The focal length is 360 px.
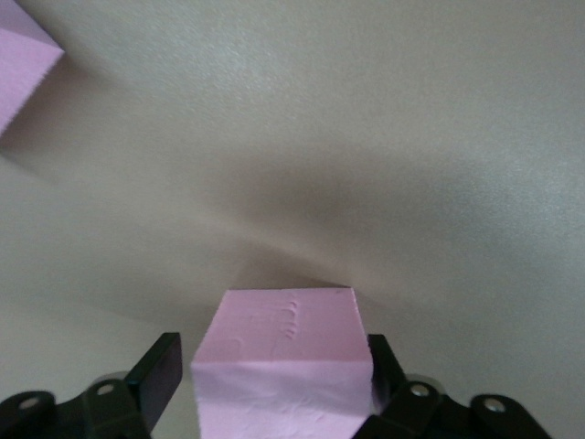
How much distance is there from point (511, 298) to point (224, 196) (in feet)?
0.495

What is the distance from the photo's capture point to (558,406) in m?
0.192

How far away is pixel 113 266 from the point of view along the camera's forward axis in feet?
0.585

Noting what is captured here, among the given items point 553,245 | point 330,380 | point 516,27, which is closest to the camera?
point 330,380

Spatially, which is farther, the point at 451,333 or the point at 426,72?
the point at 451,333

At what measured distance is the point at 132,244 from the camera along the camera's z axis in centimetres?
17.5

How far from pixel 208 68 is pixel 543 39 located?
0.464 ft

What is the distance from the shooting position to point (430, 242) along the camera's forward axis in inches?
6.70

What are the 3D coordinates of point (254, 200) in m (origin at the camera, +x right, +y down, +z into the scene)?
(-0.019, -0.011, 0.168)

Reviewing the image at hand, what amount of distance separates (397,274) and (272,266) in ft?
0.202

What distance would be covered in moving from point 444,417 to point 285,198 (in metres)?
0.106

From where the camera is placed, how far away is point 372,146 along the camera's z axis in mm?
160

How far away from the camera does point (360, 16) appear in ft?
0.480

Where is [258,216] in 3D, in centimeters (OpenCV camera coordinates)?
(-1.8, -0.3, 17.0)

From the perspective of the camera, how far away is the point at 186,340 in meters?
0.188

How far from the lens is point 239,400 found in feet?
0.413

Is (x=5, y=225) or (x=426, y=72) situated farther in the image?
(x=5, y=225)

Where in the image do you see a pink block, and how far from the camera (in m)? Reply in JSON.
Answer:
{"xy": [283, 357], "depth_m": 0.124}
